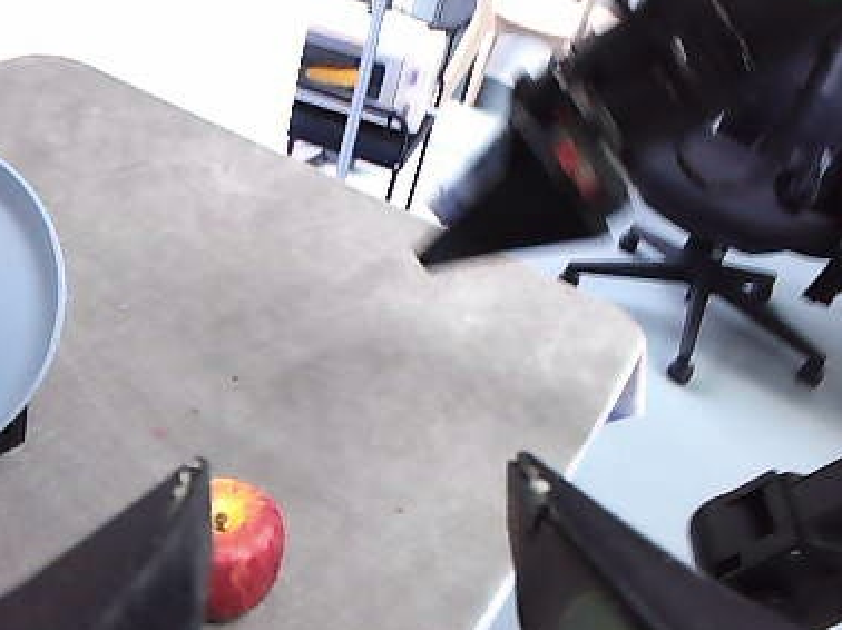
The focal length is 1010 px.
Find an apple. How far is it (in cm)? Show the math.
Location: (248, 528)
Endpoints: (245, 611), (247, 484)
Span in pixels = √((247 − 245)² + (611 − 484)²) = 127 px
Real span ≈ 7.1 cm
Distance from the camera = focal length × real span ÷ span in pixels = 1010 × 7.1 ÷ 127 = 56.5 cm
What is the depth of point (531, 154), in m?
0.429
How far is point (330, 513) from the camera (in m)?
0.677
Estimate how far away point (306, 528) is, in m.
0.661
